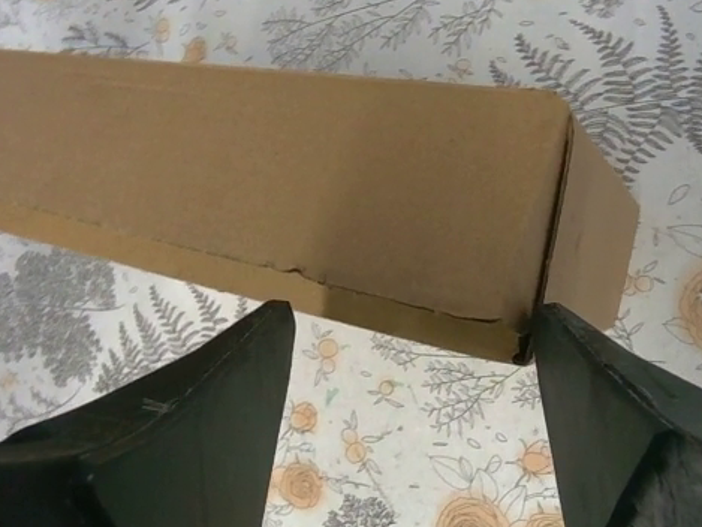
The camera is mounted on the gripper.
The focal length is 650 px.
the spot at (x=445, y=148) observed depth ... 16.0 cm
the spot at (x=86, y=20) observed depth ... 49.7 cm
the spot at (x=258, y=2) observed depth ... 42.0 cm
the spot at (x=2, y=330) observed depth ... 52.4 cm
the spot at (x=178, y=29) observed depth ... 45.2 cm
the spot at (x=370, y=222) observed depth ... 15.7 cm
